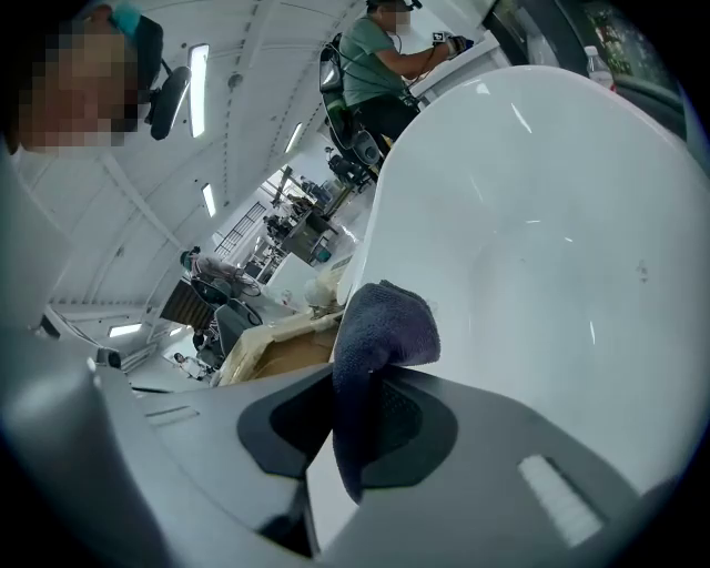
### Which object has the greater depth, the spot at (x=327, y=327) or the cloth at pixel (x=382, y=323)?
the spot at (x=327, y=327)

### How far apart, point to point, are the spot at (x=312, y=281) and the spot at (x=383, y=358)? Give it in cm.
56.1 cm

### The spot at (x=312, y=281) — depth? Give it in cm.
61.4 cm

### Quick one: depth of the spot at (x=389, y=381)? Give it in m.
0.075 m

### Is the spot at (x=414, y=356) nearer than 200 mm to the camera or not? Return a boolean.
true

